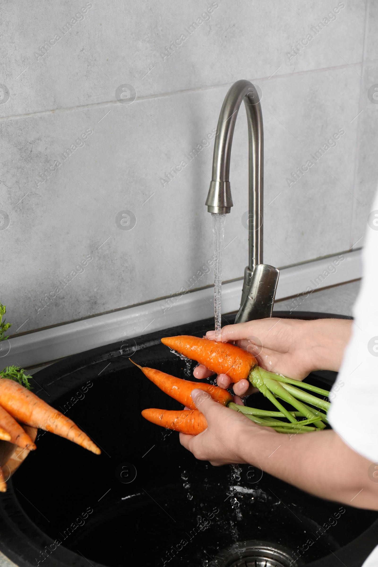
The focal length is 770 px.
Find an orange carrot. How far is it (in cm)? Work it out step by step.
Pixel: (184, 387)
Opposite edges: (131, 360), (232, 400)
Size in pixels = √((232 - 131)² + (400 - 360)²) = 109 px
Physical size ≈ 15.4 cm
Depth = focal length · physical size / size in pixels = 770 · 15.4 / 109 = 108.8 cm
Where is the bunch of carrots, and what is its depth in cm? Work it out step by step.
Pixel: (238, 371)
Opposite edges: (136, 364), (326, 407)
Size in pixels = √((326 - 136)² + (407 - 364)²) = 195 px
Physical size ≈ 27.6 cm
Depth = focal length · physical size / size in pixels = 770 · 27.6 / 195 = 109.0 cm
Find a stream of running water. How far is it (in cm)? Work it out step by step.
Pixel: (218, 266)
Opposite edges: (217, 339), (218, 215)
Size in pixels = √((218 - 217)² + (339 - 215)²) = 124 px
Physical size ≈ 16.9 cm
Depth = focal length · physical size / size in pixels = 770 · 16.9 / 124 = 104.9 cm
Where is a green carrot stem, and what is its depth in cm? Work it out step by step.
Pixel: (271, 421)
Opposite edges: (228, 406), (318, 420)
Size in pixels = √((318 - 228)² + (420 - 406)²) = 91 px
Physical size ≈ 12.0 cm
Depth = focal length · physical size / size in pixels = 770 · 12.0 / 91 = 101.5 cm
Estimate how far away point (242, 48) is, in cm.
114.6
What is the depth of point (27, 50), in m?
1.007
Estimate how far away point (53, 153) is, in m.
1.060
